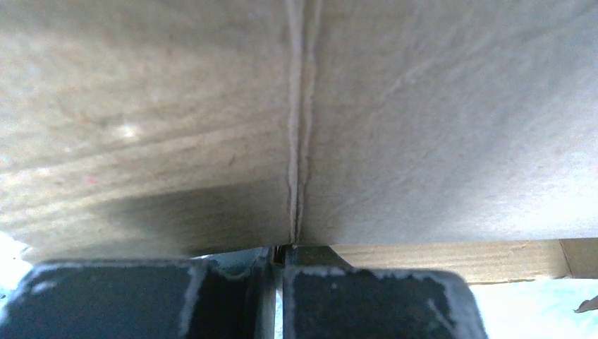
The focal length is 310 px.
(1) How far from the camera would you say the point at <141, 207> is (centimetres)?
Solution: ~6.2 cm
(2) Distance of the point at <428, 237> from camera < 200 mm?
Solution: yep
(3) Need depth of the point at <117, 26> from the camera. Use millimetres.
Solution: ~32 mm
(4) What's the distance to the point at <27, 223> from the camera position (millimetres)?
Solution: ~62 mm
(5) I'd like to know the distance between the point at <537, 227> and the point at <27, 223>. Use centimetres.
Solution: ~13.9 cm
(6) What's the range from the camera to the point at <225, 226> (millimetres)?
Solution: ~74 mm
